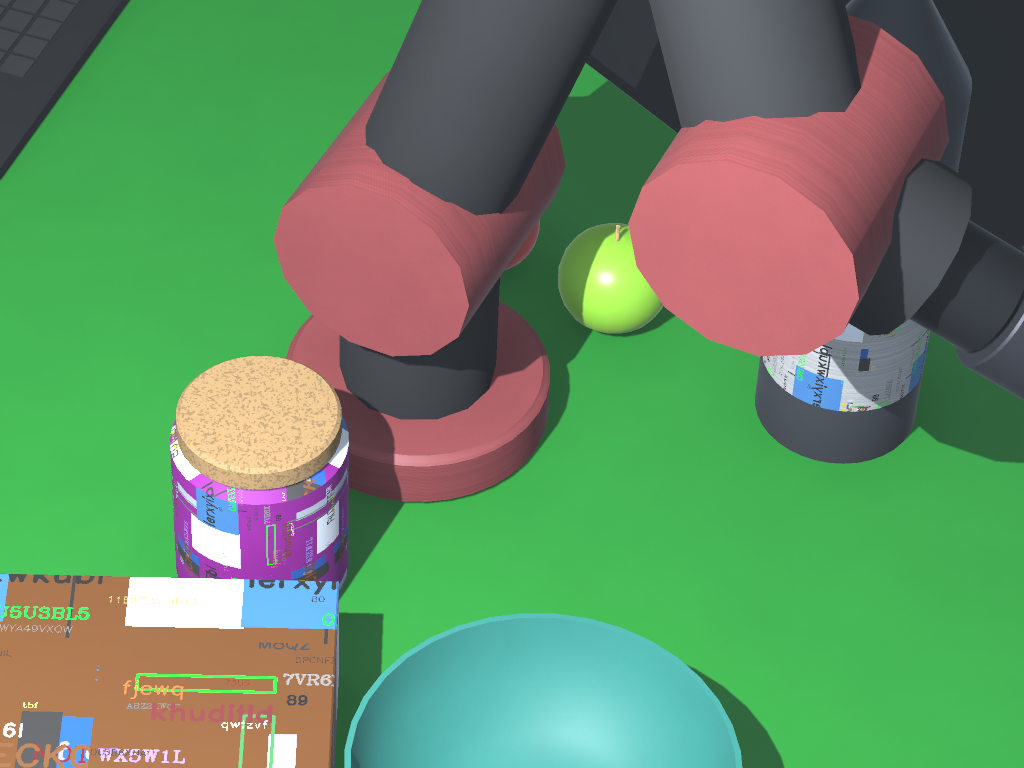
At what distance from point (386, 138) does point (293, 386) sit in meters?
0.131

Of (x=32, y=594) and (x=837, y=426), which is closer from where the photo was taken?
(x=32, y=594)

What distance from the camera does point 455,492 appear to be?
176.3 centimetres

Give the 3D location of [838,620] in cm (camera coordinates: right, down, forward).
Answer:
(16.8, 12.2, 172.0)

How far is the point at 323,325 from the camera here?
1810 millimetres

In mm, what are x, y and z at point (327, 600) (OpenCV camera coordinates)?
(-90, 105, 1622)

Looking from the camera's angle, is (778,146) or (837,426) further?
(837,426)

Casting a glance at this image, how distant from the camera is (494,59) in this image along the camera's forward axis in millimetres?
1566

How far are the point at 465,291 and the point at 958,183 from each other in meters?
0.272

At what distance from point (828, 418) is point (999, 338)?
0.267m

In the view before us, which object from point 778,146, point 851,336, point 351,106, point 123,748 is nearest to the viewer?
point 778,146

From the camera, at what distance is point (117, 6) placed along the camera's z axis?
203.7 centimetres

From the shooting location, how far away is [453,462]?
1.747 m

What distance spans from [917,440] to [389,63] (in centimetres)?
42.5

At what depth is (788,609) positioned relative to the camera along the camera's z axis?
1725 mm

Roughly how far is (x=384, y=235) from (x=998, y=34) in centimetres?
37.4

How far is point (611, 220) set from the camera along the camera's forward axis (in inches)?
76.02

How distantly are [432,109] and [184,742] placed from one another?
1.061ft

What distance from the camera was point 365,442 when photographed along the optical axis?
1749 millimetres

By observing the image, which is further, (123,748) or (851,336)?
(851,336)

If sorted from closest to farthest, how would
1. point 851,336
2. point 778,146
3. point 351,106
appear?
1. point 778,146
2. point 851,336
3. point 351,106

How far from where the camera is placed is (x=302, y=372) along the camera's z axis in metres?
1.666

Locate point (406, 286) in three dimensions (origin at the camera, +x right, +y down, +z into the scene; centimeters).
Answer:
(-5.3, -4.9, 166.6)
